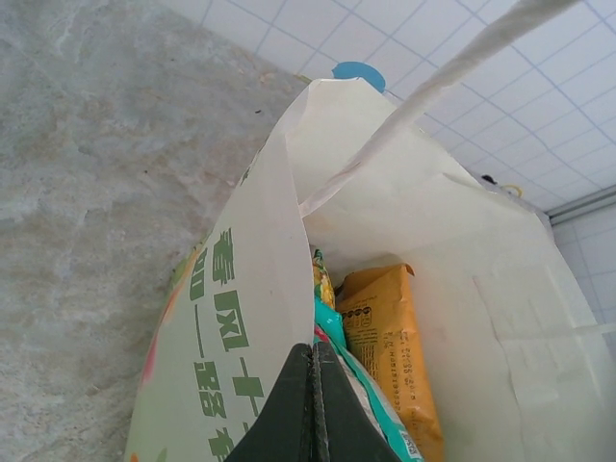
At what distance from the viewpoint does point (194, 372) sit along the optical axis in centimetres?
16.0

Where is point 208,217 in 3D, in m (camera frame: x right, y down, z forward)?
(-0.100, -0.016, 0.382)

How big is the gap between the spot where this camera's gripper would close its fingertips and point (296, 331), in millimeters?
10

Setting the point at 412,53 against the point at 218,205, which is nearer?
the point at 218,205

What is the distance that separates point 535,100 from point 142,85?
579 millimetres

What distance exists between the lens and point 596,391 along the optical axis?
7.09 inches

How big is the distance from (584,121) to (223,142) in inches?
24.07

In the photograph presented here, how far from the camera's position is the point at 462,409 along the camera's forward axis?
22.8cm

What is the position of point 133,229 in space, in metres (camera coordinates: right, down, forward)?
(-0.155, -0.003, 0.336)

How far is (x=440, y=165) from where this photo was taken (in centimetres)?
16.7

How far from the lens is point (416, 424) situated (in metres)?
0.211

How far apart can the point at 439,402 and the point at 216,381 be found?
6.36 inches

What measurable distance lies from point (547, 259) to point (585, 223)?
0.840 metres

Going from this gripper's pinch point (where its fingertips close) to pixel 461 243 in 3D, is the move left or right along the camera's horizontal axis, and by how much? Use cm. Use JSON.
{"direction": "right", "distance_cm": 8.6}

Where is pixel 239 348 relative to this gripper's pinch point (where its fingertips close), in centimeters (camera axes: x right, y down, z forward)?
(-2.5, 0.7, 3.4)

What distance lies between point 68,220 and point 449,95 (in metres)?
0.552

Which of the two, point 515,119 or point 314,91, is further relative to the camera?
point 515,119

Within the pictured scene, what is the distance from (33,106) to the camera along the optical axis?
1.071 ft

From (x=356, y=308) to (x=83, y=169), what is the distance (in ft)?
0.870

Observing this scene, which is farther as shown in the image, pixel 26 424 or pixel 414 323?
pixel 26 424

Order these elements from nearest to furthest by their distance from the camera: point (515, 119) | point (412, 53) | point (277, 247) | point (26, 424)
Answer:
point (277, 247) < point (26, 424) < point (412, 53) < point (515, 119)

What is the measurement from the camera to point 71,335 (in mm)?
283

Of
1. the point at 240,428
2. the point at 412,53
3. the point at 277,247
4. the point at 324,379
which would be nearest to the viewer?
the point at 324,379

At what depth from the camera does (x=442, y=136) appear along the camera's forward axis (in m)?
0.680

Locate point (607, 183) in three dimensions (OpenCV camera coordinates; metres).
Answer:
(0.640, -0.105, 0.793)

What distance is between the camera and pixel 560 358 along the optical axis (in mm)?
192

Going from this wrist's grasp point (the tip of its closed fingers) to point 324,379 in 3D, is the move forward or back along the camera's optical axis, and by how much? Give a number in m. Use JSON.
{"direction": "back", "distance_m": 0.023}
